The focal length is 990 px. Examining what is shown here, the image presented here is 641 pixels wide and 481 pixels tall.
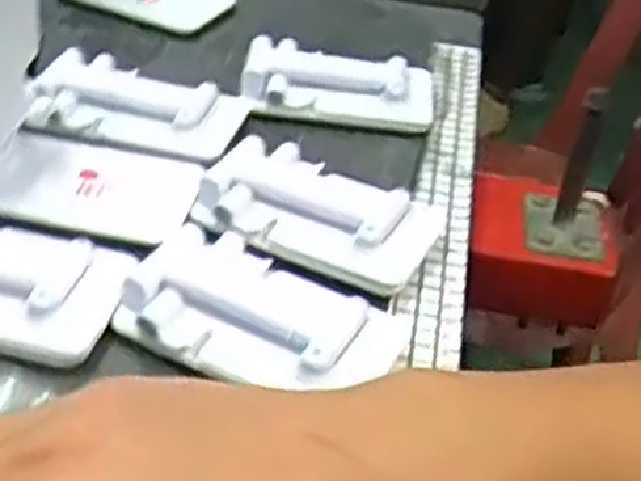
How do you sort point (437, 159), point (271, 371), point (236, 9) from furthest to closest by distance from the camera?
point (236, 9)
point (437, 159)
point (271, 371)

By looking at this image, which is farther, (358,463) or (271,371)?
(271,371)

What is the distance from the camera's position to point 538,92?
235.9 cm

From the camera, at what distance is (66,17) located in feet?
2.20

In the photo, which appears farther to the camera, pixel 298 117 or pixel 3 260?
pixel 298 117

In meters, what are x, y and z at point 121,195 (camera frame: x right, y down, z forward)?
(-0.094, -0.021, 0.465)

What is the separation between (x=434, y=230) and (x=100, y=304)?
0.17m

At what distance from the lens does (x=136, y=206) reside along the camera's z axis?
1.507 ft

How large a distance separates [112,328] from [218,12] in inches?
12.63

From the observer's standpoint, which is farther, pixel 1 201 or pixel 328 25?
pixel 328 25

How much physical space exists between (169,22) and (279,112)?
0.15m

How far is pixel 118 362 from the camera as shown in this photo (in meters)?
0.39

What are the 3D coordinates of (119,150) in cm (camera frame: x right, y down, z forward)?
(-10.1, -4.6, 49.7)

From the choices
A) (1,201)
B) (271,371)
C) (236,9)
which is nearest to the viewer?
(271,371)

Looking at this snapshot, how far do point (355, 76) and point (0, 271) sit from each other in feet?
0.82

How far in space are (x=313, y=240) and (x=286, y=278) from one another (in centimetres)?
3.6

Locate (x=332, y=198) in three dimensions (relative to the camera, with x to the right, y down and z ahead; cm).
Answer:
(0.6, -2.0, 46.7)

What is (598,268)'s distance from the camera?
0.51m

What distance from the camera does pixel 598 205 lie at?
0.56 m

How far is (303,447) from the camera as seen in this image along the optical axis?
231 millimetres

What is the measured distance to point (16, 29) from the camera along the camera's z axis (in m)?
0.45

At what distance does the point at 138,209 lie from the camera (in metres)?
0.46

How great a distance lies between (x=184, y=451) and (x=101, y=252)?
211 mm
